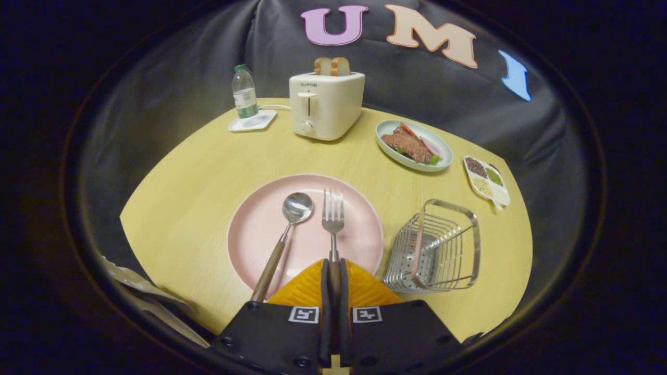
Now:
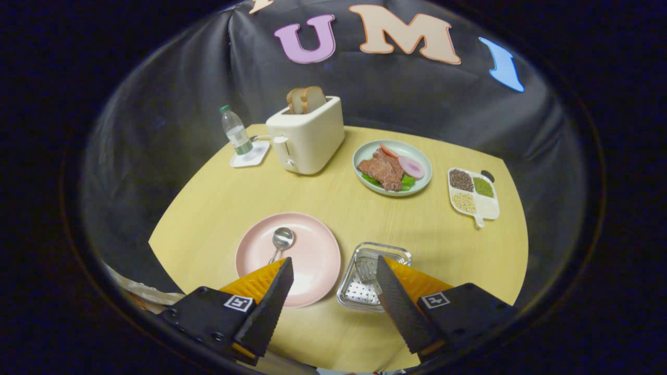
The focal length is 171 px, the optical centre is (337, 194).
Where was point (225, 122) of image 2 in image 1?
[236, 82]
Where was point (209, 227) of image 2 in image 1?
[193, 195]
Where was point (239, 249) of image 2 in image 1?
[234, 218]
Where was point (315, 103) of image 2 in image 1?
[343, 71]
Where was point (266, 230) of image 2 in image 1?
[275, 195]
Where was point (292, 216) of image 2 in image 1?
[311, 180]
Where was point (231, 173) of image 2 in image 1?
[228, 137]
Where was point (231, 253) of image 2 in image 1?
[219, 228]
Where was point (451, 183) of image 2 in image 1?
[468, 168]
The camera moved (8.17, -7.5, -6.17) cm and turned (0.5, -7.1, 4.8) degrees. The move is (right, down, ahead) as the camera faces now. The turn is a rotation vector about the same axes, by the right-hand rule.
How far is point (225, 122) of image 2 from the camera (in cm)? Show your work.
In image 1: (236, 82)
Lens distortion: too large to triangulate
Depth ≈ 38.8 cm
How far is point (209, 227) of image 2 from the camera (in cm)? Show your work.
In image 1: (193, 195)
Lens distortion: too large to triangulate
Depth ≈ 36.7 cm
